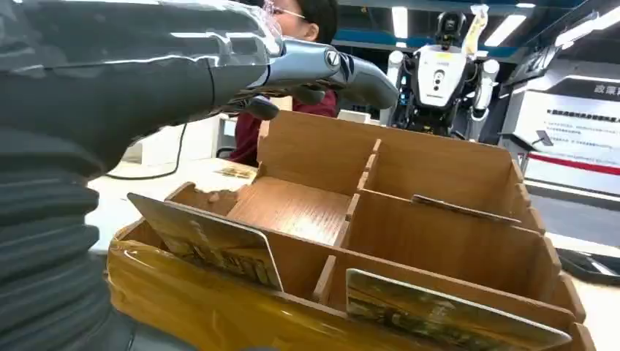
Could you work out the distance between the spot at pixel 150,153 and the spot at pixel 587,290? Measure in cm. Round it.
Answer:
73 cm
In terms of distance from the camera, does the spot at pixel 587,290 exceed the spot at pixel 150,153? True or false?
Answer:
false
